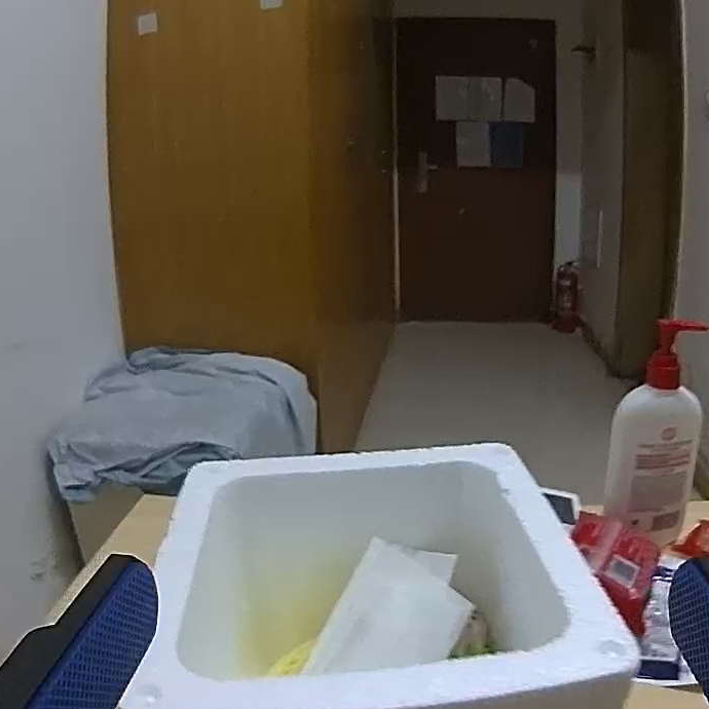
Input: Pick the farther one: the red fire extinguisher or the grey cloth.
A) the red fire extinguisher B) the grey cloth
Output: A)
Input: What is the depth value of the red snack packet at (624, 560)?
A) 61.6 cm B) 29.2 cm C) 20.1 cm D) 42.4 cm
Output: D)
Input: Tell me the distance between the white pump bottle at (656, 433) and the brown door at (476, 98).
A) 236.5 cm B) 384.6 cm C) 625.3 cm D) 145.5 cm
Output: B)
